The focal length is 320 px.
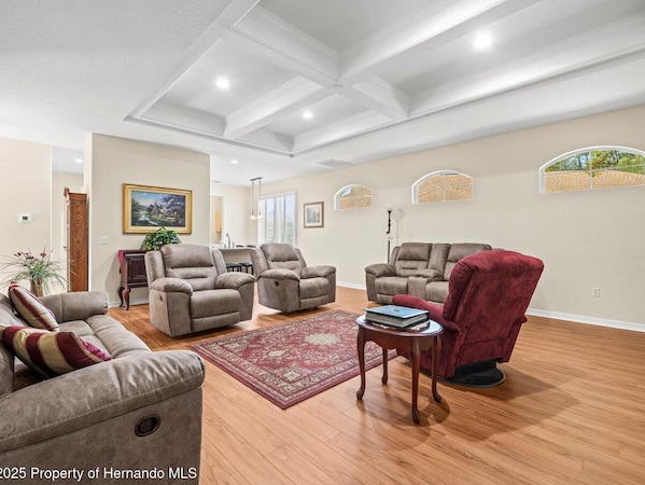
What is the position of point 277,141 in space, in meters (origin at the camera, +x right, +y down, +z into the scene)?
(-0.86, -1.92, 6.11)

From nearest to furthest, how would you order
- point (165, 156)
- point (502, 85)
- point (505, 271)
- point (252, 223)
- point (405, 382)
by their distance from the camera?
point (505, 271)
point (405, 382)
point (502, 85)
point (165, 156)
point (252, 223)

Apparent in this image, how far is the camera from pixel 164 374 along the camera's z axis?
1.22 meters

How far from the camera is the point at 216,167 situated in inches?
302

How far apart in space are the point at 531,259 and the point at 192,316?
332 centimetres

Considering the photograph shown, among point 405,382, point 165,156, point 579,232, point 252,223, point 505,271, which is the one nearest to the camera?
point 505,271

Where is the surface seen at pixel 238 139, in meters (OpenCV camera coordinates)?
(-1.44, -1.77, 5.53)

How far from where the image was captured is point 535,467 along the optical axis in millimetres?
1637

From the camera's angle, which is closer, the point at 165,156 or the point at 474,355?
the point at 474,355

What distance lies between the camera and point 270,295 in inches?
188

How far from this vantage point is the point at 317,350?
319 cm

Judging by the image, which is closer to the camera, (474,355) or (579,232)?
(474,355)

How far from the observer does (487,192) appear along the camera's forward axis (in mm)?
5310

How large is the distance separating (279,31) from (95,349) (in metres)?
2.82

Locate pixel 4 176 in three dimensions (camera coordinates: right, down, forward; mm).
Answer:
(-5380, -1128, 5512)

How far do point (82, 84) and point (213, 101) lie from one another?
5.12ft

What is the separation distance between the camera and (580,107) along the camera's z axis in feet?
13.1

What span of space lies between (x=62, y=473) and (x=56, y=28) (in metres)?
3.13

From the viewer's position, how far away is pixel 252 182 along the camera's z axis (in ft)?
31.9

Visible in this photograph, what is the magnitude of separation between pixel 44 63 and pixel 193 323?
292cm

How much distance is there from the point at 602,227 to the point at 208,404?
5112mm

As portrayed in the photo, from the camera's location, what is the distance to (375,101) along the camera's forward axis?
3959 millimetres
